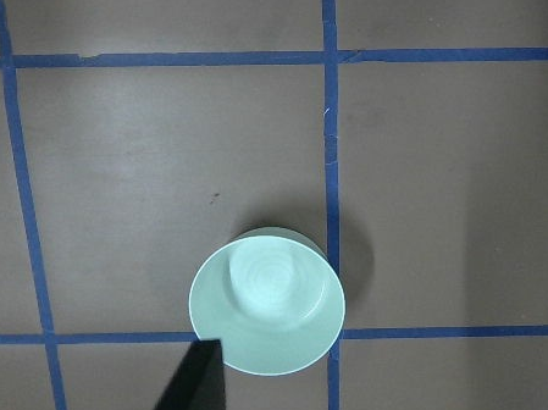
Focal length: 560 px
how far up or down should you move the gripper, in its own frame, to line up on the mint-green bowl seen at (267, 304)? The gripper should go 10.7 centimetres down.
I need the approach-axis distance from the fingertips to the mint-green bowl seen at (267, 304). I'd say 31.1 centimetres.
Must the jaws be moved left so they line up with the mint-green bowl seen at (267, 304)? yes
